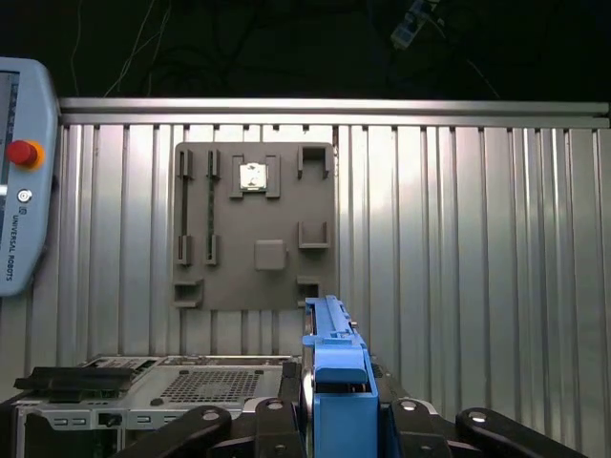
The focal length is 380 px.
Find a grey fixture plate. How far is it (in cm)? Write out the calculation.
Pixel: (254, 223)
Edges: (254, 142), (254, 309)
Apparent size = 309 - 142 = 167 px
True size ≈ 21.6 cm
Distance from the camera = focal length × true size / apparent size = 380 × 21.6 / 167 = 49.1 cm
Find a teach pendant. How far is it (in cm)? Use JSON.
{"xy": [19, 192], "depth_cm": 45.5}
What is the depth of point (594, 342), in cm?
50.2
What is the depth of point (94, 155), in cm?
49.8
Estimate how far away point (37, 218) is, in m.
0.455
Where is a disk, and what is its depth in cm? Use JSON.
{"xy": [336, 383], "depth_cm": 12.9}
